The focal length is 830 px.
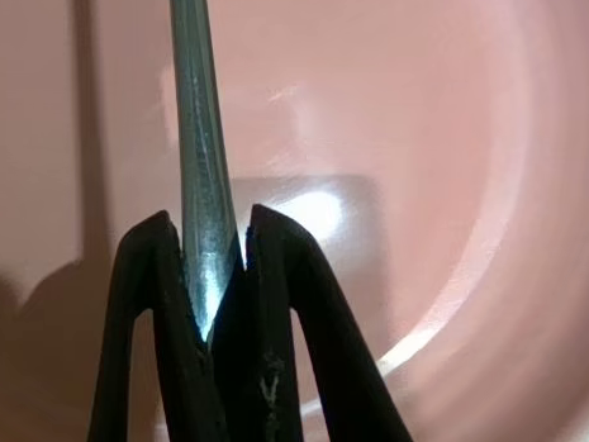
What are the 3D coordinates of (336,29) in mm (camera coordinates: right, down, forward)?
(8, -40, 181)

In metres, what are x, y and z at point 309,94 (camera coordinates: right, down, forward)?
(0.002, -0.026, 0.179)

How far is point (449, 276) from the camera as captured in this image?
17.9 cm

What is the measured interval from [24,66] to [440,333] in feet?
0.33

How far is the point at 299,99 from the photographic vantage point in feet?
0.58

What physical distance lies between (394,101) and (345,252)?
34 mm

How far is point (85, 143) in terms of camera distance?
165 mm

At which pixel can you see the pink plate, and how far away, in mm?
[411, 132], 182 mm

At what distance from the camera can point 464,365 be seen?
173 millimetres

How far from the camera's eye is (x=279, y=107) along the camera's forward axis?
177mm

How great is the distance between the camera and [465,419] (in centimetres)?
16.8

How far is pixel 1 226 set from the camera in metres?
0.16

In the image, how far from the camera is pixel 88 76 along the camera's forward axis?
16.7cm

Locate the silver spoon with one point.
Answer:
(194, 69)

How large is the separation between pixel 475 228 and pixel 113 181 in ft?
0.25

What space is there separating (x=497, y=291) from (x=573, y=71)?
4.8cm
